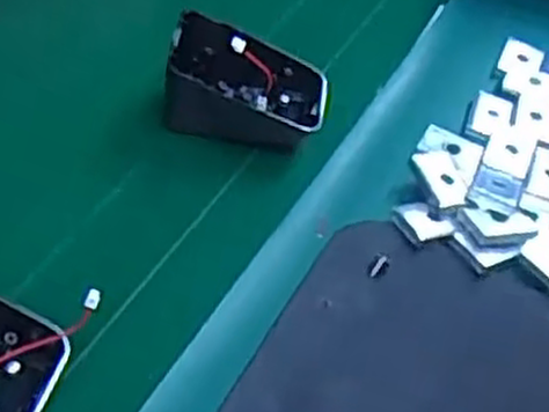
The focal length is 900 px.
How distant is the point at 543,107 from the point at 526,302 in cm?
11.4

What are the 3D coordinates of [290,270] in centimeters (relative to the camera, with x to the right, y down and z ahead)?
(0.6, 2.4, 34.1)

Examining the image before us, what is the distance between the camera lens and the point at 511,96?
0.42 m

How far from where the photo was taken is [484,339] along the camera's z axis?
12.83 inches

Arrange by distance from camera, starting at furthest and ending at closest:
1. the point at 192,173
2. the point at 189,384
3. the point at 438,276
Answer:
the point at 192,173 → the point at 438,276 → the point at 189,384

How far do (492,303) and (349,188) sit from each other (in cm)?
7.6

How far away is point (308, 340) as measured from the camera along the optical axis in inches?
12.14

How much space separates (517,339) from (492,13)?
0.734ft

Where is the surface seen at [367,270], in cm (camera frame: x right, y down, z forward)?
(3.5, 2.4, 33.5)

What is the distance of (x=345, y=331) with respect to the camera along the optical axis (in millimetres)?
315

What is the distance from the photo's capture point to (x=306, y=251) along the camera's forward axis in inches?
13.69

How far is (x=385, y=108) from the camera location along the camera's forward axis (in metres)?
0.41

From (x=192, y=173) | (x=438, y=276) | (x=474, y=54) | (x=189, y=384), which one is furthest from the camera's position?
(x=474, y=54)

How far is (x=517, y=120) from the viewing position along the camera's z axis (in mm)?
415

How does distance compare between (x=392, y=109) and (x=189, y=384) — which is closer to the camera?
(x=189, y=384)

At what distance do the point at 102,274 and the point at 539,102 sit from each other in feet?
0.71

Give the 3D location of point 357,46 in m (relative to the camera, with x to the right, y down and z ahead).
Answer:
(0.041, -0.078, 0.443)

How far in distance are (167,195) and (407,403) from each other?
13.6 centimetres

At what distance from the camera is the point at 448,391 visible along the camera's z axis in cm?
30.7

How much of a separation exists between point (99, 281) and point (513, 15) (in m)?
0.28

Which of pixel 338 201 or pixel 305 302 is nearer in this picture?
pixel 305 302

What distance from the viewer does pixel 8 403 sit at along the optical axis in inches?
11.19

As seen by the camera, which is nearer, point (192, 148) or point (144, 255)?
point (144, 255)
